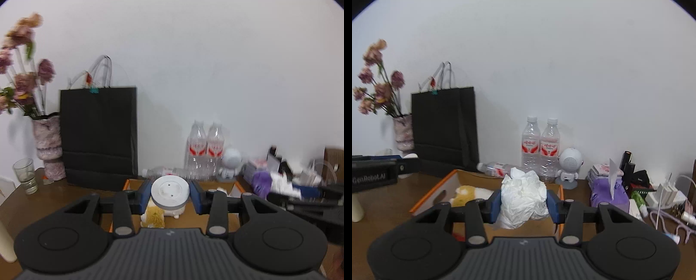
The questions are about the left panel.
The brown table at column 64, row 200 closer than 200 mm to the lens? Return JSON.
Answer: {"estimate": false}
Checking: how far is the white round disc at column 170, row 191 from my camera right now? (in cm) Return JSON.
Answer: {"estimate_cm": 13.8}
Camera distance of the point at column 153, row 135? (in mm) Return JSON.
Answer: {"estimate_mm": 578}
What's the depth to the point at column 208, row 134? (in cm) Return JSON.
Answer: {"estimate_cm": 56.2}
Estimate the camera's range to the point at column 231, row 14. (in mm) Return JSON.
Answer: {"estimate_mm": 432}
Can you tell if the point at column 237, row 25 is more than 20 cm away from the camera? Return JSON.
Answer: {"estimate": true}
